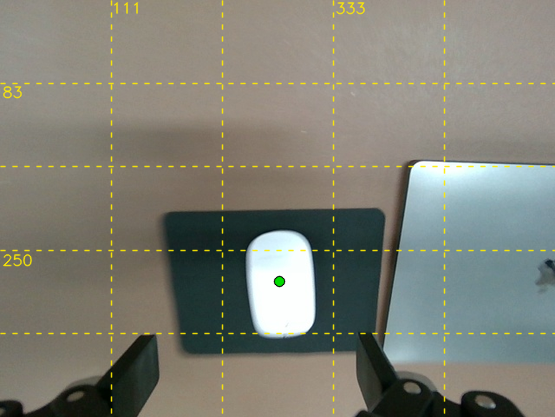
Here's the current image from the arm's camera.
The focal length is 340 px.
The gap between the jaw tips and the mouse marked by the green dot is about 6.0 inches.
